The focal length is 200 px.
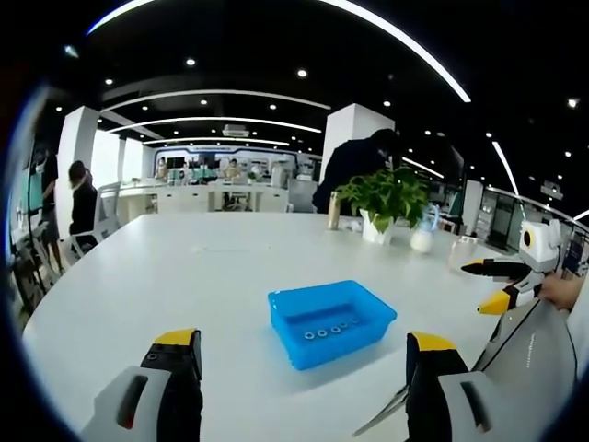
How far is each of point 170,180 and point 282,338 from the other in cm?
514.3

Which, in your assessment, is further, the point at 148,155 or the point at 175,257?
the point at 148,155

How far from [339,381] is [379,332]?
0.337 feet

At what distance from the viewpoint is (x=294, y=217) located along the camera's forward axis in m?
1.08

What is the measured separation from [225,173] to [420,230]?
15.577 feet

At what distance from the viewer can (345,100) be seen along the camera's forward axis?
280.2 centimetres

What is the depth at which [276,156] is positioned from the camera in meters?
5.01

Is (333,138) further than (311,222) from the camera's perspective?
Yes

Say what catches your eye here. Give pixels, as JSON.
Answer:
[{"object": "tweezers", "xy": [379, 416]}]

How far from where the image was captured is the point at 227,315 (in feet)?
0.96

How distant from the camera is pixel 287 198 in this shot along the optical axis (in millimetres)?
2694

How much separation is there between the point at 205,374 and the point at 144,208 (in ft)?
10.40

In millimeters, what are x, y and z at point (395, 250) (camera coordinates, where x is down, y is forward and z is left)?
(43, 744, -372)

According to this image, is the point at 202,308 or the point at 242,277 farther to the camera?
the point at 242,277

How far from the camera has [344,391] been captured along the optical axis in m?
0.18

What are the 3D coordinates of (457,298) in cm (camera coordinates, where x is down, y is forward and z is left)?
(16.3, 39.4, -42.0)

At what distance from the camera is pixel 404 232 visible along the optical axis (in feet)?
3.59

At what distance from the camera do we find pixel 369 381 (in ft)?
0.64
